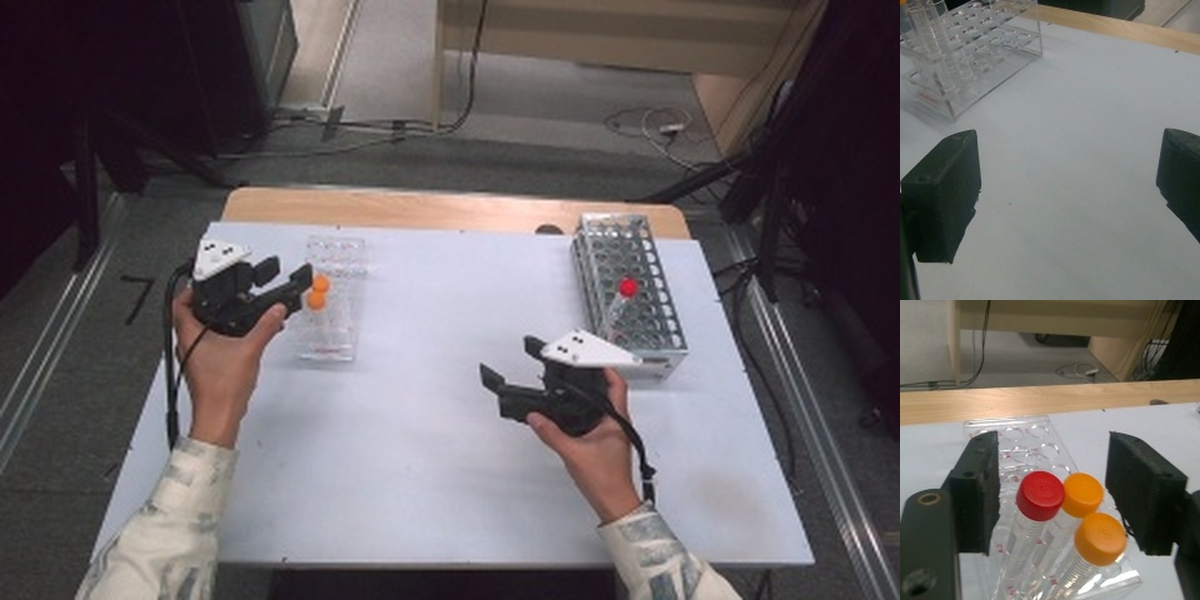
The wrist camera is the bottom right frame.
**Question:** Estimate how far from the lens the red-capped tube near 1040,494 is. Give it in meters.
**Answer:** The depth is 0.118 meters.

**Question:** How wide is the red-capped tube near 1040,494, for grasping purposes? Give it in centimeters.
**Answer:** I'd estimate 1.9 centimeters.

